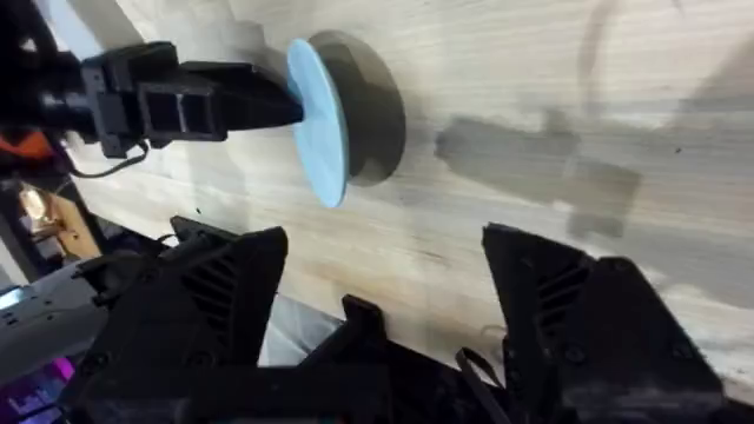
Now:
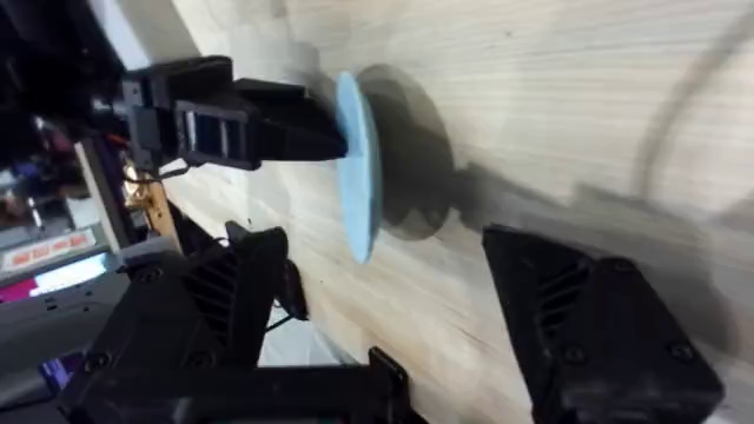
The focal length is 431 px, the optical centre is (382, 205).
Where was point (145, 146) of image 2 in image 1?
[111, 132]
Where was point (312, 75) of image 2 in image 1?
[256, 51]
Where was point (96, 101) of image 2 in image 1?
[45, 96]
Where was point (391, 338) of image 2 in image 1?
[361, 281]
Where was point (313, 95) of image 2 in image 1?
[261, 69]
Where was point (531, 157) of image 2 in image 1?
[469, 89]
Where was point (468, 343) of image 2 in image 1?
[433, 263]
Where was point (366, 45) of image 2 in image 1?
[312, 15]
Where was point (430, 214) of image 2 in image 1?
[387, 159]
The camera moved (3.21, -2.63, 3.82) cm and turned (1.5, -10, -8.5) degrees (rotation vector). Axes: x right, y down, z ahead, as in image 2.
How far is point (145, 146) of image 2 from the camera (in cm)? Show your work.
Match in image 1: (111, 132)
Lens distortion: small
Without the rotation = (111, 132) rotated by (-1.5, 10, 8.5) degrees = (219, 119)
Shift in x = 219 - 145 = 74 px
Pixels from centre = 219 - 382 = -163 px
Depth = (focal length · move right - pixels from centre · move ahead) / shift = (431 · 3.21 - (-163) · 3.82) / 74 = (1383.51 - (-622.66)) / 74 = 2006.17 / 74 = 27.1 cm
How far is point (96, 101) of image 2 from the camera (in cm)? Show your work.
Match in image 1: (45, 96)
Lens distortion: small
Without the rotation = (45, 96) rotated by (-1.5, 10, 8.5) degrees = (170, 81)
Shift in x = 170 - 96 = 74 px
Pixels from centre = 170 - 382 = -212 px
Depth = (focal length · move right - pixels from centre · move ahead) / shift = (431 · 3.21 - (-212) · 3.82) / 74 = (1383.51 - (-809.84)) / 74 = 2193.35 / 74 = 29.6 cm
